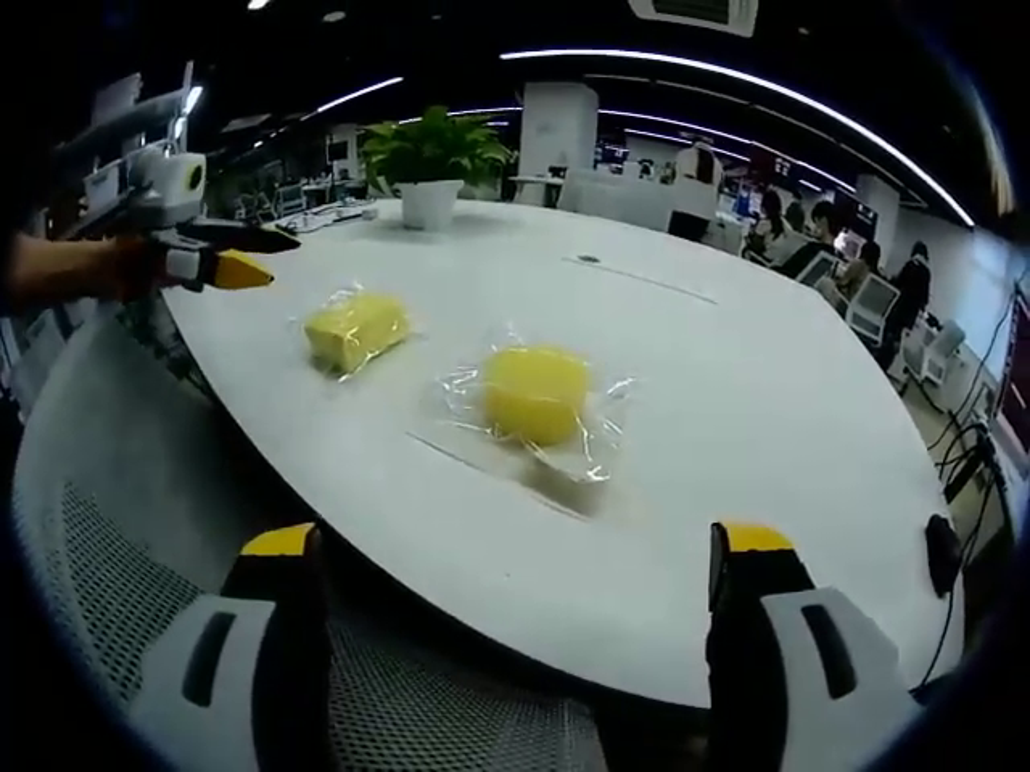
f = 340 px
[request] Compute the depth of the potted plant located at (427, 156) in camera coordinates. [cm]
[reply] 64.1 centimeters.
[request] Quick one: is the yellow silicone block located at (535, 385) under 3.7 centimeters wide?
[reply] No.
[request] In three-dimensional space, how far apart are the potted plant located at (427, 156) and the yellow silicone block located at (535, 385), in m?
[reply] 0.701 meters.
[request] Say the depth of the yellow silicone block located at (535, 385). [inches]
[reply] 9.0 inches.
